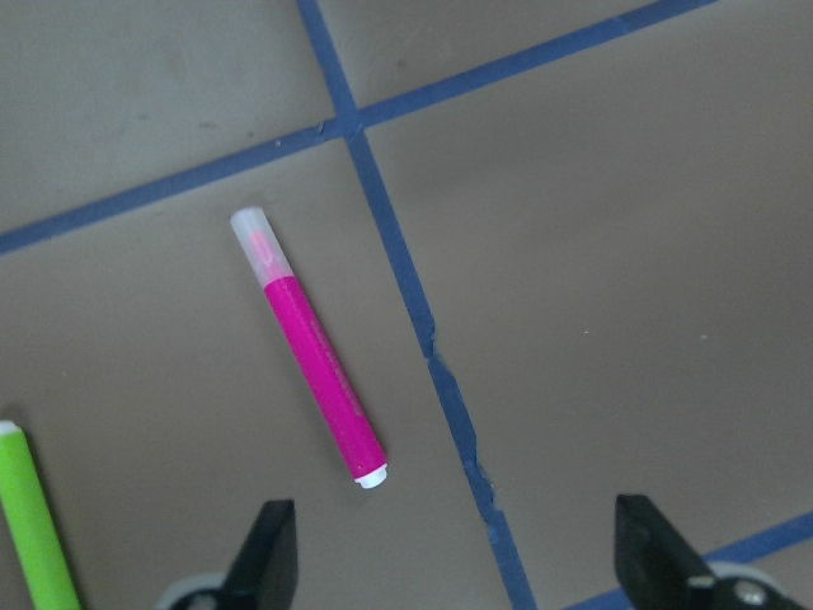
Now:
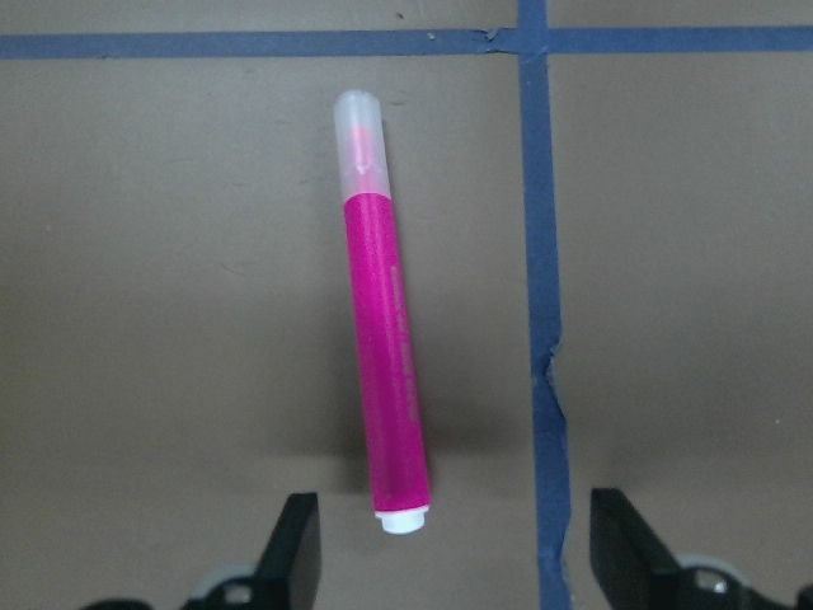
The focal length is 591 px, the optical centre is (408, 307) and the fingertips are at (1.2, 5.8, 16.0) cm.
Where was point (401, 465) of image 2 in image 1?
[361, 445]
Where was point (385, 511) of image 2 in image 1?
[360, 477]
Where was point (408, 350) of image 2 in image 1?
[340, 371]
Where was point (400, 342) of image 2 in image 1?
[334, 368]
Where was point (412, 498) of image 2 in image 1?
[375, 463]
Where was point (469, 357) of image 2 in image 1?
[381, 360]
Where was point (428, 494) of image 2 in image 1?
[384, 457]
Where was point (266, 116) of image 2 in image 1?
[184, 242]
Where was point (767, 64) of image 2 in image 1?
[515, 86]
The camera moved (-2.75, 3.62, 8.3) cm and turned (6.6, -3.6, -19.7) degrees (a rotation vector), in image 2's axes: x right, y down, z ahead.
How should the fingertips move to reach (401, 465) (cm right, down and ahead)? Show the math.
Match in image 1: (361, 445)
Lens distortion: small
Without the rotation = (361, 445) rotated by (-6.6, 3.6, 19.7) degrees = (340, 498)
Disparity in x = 340 - 401 = -61 px
Pixels from centre = 340 - 408 = -68 px
Depth = (focal length · move right - pixels from centre · move ahead) / disparity = (591 · (-2.75) - (-68) · 8.3) / (-61) = (-1625.25 - (-564.4)) / (-61) = -1060.85 / (-61) = 17.4 cm
Right of the camera = (x - centre x) · depth / focal length = (401 - 408) · 17.4 / 591 = -0.2 cm
Down from the camera = (y - centre y) · depth / focal length = (465 - 307) · 17.4 / 591 = 4.7 cm
From the fingertips = (right, down, depth) - fingertips = (-0.2, 4.7, 17.4) - (1.2, 5.8, 16.0) = (-1.4, -1.1, 1.4) cm
Between the fingers? no
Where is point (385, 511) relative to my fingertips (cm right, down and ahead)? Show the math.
Match in image 1: (360, 477)
Lens distortion: small
Without the rotation = (360, 477) rotated by (-6.6, 3.6, 19.7) degrees = (327, 530)
Disparity in x = 327 - 385 = -58 px
Pixels from centre = 327 - 408 = -81 px
Depth = (focal length · move right - pixels from centre · move ahead) / disparity = (591 · (-2.75) - (-81) · 8.3) / (-58) = (-1625.25 - (-672.3)) / (-58) = -952.95 / (-58) = 16.4 cm
Right of the camera = (x - centre x) · depth / focal length = (385 - 408) · 16.4 / 591 = -0.6 cm
Down from the camera = (y - centre y) · depth / focal length = (511 - 307) · 16.4 / 591 = 5.7 cm
From the fingertips = (right, down, depth) - fingertips = (-0.6, 5.7, 16.4) - (1.2, 5.8, 16.0) = (-1.8, -0.1, 0.4) cm
Between the fingers? yes
